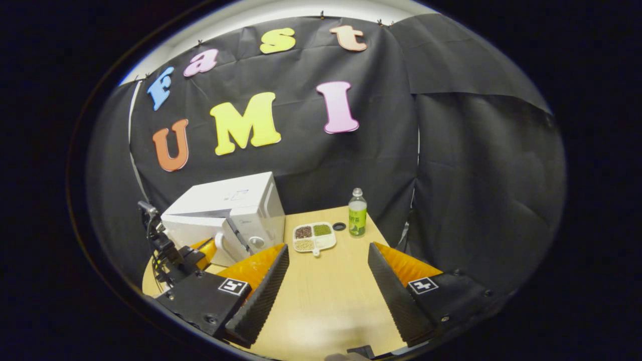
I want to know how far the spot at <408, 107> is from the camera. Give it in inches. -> About 27.4 in.
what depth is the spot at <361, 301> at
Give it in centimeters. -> 31.4 cm, roughly.
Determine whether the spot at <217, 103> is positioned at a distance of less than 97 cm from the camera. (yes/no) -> Yes
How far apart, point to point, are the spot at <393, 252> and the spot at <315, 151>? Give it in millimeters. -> Roughly 734 mm.
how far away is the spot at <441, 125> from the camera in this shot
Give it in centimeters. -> Estimated at 56.4 cm.
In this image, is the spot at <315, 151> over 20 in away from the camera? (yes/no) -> Yes
